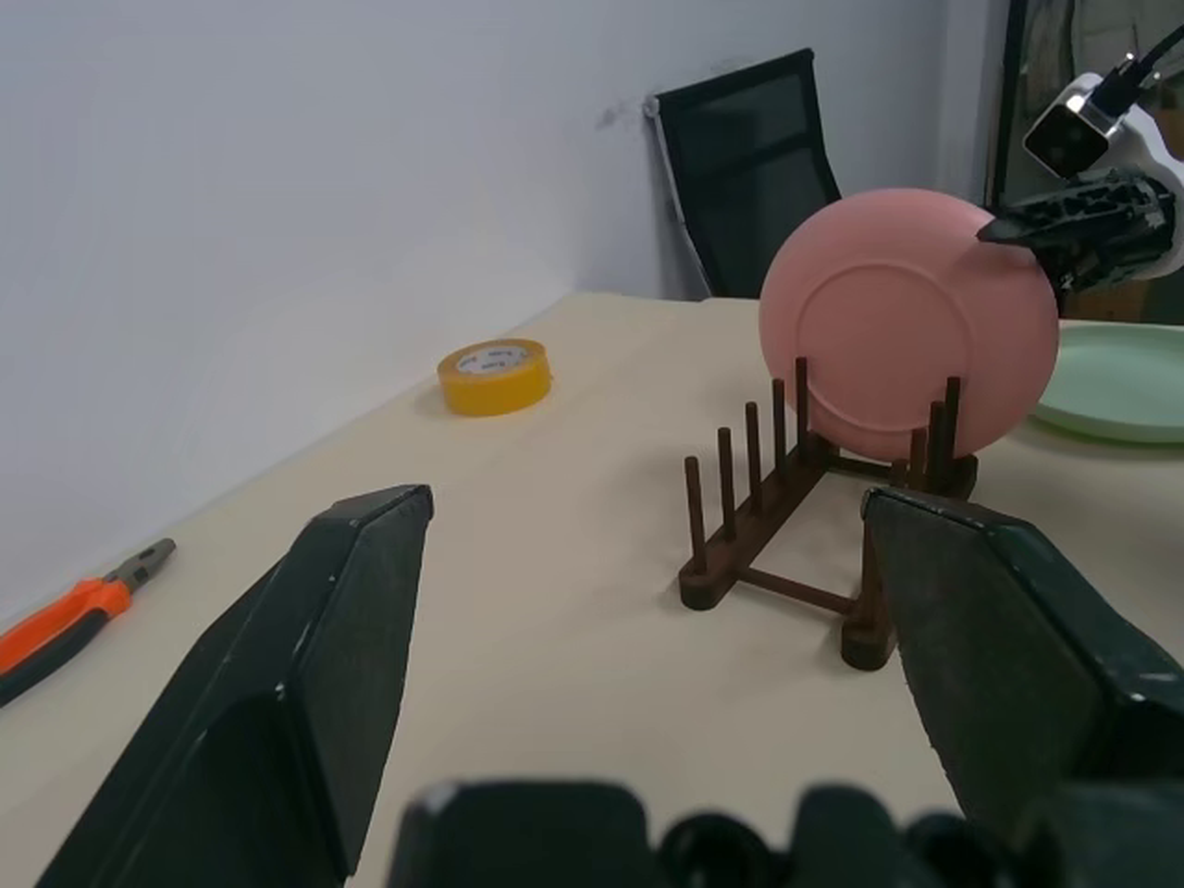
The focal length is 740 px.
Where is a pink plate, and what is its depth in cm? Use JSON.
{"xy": [885, 291], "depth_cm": 40.8}
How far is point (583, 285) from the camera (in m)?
0.930
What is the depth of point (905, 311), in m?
0.406
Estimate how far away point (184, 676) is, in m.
0.061
